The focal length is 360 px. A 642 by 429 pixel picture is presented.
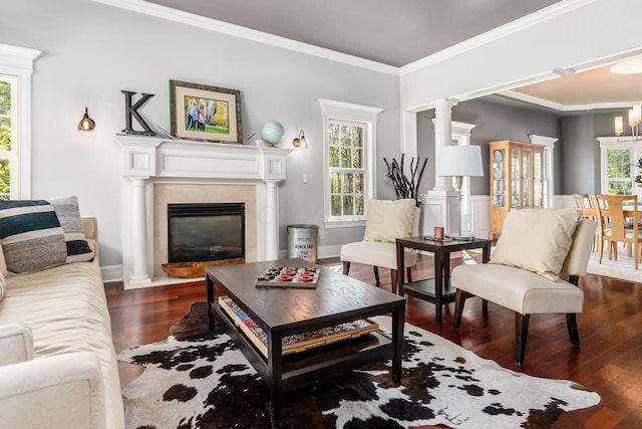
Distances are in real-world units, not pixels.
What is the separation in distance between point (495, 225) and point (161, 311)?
6.21 meters

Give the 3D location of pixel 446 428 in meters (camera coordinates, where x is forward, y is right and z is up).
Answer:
(1.36, 0.48, -0.81)

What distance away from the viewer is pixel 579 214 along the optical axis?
2100mm

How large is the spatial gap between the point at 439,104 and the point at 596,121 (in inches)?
203

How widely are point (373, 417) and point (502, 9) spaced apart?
4.19 m

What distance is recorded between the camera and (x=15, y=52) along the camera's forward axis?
3.17 m

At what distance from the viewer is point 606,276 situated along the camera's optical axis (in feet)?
12.7

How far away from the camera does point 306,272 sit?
2.09 metres

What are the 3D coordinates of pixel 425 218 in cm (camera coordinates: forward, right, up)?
(539, 158, -6)

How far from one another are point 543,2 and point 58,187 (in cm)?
513

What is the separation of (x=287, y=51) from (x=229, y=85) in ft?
3.13

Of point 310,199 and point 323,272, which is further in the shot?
point 310,199

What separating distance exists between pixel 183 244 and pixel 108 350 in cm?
291

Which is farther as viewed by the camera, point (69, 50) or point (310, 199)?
point (310, 199)

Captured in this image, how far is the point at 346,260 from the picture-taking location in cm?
350

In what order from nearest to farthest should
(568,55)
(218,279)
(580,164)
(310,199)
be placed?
(218,279) → (568,55) → (310,199) → (580,164)

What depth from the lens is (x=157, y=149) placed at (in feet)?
11.9

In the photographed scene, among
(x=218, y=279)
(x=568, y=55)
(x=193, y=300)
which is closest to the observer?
(x=218, y=279)

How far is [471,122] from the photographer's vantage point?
6711mm

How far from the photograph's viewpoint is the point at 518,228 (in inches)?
91.8

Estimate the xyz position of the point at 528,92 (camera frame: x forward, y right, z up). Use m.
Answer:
(6.66, 3.87, 2.27)

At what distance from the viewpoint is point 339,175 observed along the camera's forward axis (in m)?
5.20

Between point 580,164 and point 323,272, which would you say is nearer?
point 323,272
